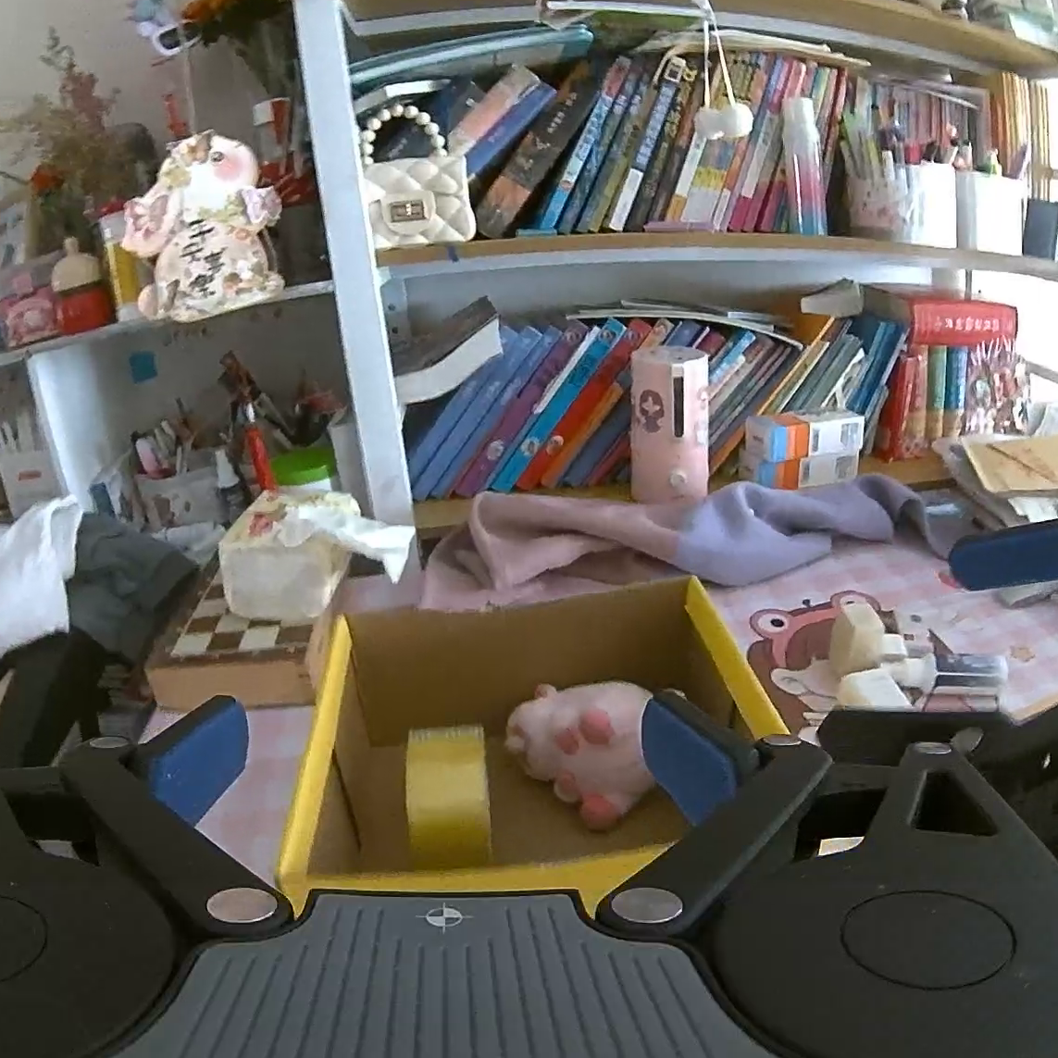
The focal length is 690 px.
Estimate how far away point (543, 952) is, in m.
0.054
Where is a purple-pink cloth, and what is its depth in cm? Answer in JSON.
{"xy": [628, 537], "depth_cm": 62.8}
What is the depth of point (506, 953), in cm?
5.4
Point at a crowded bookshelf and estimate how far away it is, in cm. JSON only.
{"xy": [617, 416], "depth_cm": 74.9}
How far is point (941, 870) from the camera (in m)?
0.055
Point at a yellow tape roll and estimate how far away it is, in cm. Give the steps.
Position in the image: (447, 788)
Endpoints: (404, 801), (489, 795)
Apparent size = √((489 - 404)² + (801 - 795)²) = 85 px
Physical size ≈ 4.5 cm
Depth = focal length · physical size / apparent size = 690 · 4.5 / 85 = 36.5 cm
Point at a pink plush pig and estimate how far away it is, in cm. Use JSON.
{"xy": [583, 746], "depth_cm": 38.8}
